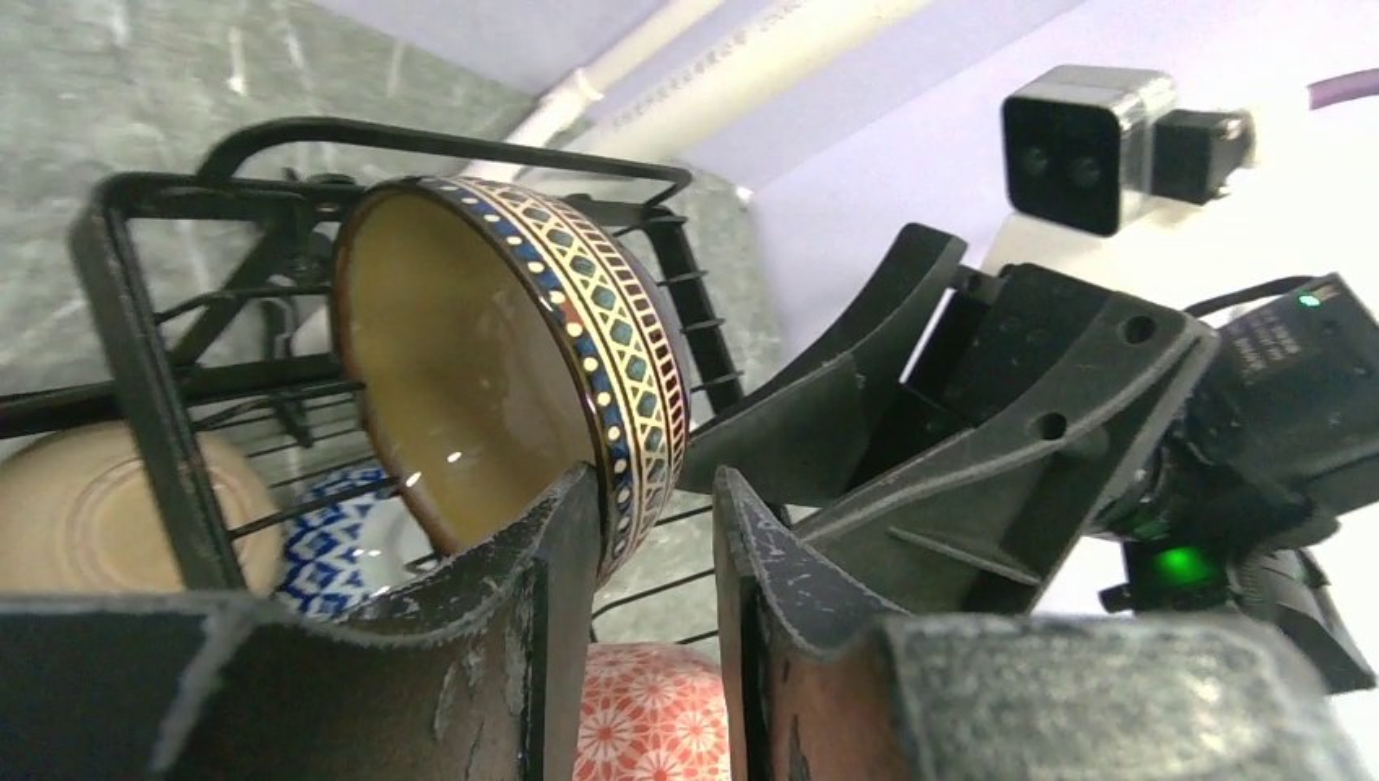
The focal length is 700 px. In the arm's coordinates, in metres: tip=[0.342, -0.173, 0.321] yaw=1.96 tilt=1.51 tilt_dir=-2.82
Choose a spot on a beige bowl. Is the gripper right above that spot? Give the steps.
Beige bowl: at (83, 541)
Spot straight below the gripper: (657, 477)
Gap right in the image ~ -0.061 m
Gap up in the image ~ 0.022 m, after correcting for the viewing angle (in raw pixels, the point is below the landing spot)
Image right, in the arm's axes = (cos(yaw), sin(yaw)) = (cos(1.96), sin(1.96)) = (-0.379, 0.925)
Image up, in the arm's axes = (-sin(yaw), cos(yaw)) = (-0.925, -0.379)
Move = gap right * image right + gap up * image up = -0.061 * (-0.379, 0.925) + 0.022 * (-0.925, -0.379) = (0.003, -0.065) m
Target = tip + move = (0.342, -0.173) + (0.003, -0.065) = (0.345, -0.238) m
Distance to move = sqrt(0.003**2 + (-0.065)**2) = 0.065 m
Lined up (within 0.02 m)? 0.065 >= 0.02, so no
